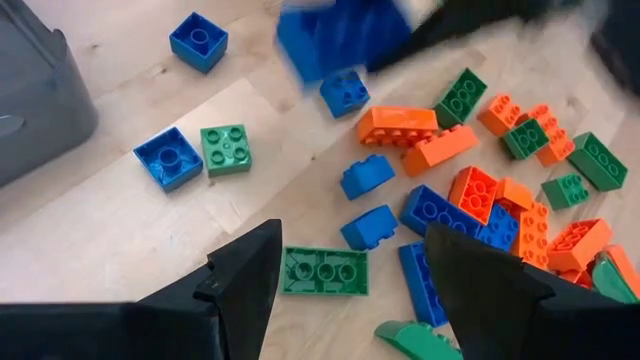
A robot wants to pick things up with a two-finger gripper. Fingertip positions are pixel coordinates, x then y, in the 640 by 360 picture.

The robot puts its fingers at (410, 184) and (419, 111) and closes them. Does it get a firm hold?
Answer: Yes

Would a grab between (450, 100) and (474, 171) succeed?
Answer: No

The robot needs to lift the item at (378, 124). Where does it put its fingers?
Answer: [[410, 105], [442, 178]]

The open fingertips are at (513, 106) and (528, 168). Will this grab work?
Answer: Yes

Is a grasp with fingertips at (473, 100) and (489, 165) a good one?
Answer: No

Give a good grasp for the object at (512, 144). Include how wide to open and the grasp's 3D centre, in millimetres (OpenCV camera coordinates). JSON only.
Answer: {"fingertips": [[517, 170], [525, 104]], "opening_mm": 89, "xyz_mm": [220, -53, 355]}

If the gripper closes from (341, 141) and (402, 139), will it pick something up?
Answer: No

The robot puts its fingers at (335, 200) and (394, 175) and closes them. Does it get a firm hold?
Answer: Yes

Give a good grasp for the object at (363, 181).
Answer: [[326, 200], [395, 163]]

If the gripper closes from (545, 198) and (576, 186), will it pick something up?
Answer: Yes

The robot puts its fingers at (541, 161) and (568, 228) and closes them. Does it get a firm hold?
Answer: No

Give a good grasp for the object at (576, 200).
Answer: [[530, 182], [589, 205]]

